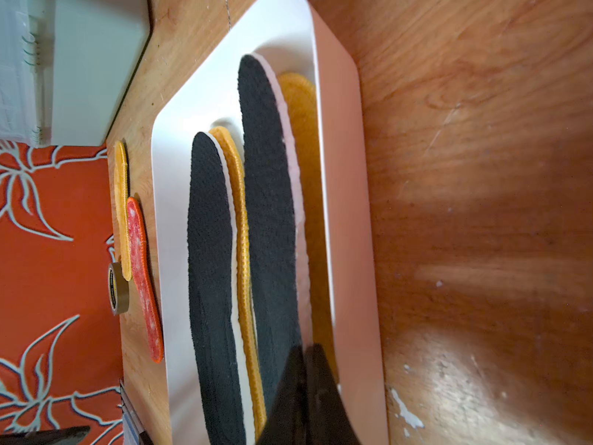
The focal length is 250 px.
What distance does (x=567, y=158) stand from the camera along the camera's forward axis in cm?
7.0

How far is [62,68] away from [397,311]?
47.5 centimetres

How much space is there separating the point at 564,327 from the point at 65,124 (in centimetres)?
65.7

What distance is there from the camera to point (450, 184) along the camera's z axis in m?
0.093

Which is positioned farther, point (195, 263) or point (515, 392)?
point (195, 263)

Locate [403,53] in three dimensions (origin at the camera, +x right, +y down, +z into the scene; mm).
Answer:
(45, -67, 102)

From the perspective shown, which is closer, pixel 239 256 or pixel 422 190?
pixel 422 190

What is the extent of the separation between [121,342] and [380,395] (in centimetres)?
67.1

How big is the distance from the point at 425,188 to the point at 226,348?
6.59 inches

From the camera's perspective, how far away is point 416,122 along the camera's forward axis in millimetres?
100

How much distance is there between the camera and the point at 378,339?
0.376 ft

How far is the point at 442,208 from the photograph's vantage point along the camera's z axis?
0.313 ft

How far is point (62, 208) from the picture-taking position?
0.579 meters

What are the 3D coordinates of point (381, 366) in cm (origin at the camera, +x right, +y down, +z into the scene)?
(4.0, 6.3, 11.6)

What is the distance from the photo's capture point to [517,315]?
0.081 metres

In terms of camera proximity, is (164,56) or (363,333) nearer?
(363,333)

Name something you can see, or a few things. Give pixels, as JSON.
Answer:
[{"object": "yellow insole", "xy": [242, 231]}]

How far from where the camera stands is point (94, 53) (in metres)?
0.327
